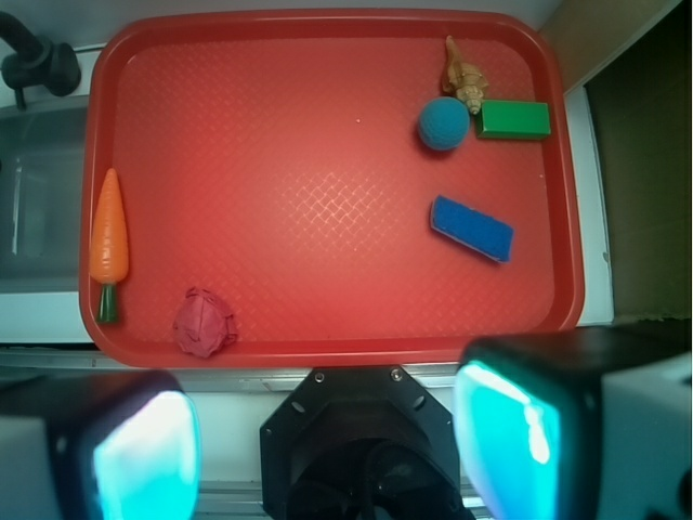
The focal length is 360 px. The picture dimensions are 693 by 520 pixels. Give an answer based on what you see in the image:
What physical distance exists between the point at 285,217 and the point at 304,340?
0.108m

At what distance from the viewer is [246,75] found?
1.065 feet

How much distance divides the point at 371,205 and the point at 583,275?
190 mm

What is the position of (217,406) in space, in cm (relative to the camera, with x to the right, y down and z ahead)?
(-9.5, 12.0, 29.8)

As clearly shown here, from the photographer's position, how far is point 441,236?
0.312 metres

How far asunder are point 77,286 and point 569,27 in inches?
19.96

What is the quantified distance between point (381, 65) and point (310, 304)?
0.759 ft

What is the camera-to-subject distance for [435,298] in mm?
308

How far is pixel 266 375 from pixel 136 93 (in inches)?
11.21

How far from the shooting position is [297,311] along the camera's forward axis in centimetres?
30.6

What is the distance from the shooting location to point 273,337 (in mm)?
303

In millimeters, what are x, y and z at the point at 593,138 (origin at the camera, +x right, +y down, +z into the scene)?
(259, -124, 329)

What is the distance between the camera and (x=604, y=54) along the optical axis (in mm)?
272

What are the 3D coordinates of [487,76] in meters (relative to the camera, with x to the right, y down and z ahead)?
(0.152, -0.181, 0.331)

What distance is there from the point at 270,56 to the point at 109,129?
6.38 inches

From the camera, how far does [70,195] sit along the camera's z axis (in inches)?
12.35

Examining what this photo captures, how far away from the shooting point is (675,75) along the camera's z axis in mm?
237

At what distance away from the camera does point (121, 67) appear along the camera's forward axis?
0.323 meters
